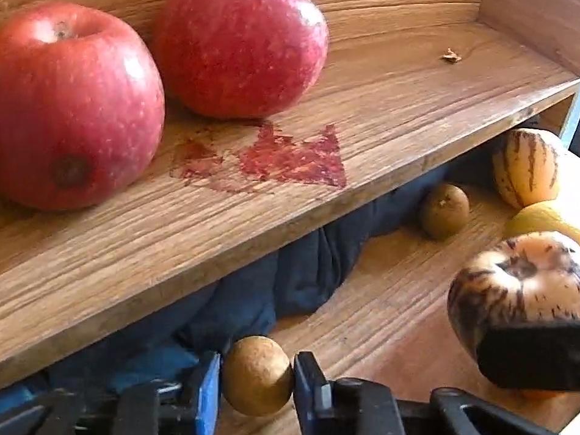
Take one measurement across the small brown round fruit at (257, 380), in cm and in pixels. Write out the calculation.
Actual span ~ 2.8 cm
Edges: (257, 335), (257, 417)
Span in pixels = 417 - 335 = 82 px
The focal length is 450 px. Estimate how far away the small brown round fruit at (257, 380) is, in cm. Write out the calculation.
Distance = focal length * actual span / span in pixels = 450 * 2.8 / 82 = 15.4 cm
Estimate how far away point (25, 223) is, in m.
0.13
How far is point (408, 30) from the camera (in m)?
0.27
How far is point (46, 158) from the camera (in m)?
0.11
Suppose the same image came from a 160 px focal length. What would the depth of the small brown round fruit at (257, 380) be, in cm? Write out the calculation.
Distance = focal length * actual span / span in pixels = 160 * 2.8 / 82 = 5.5 cm
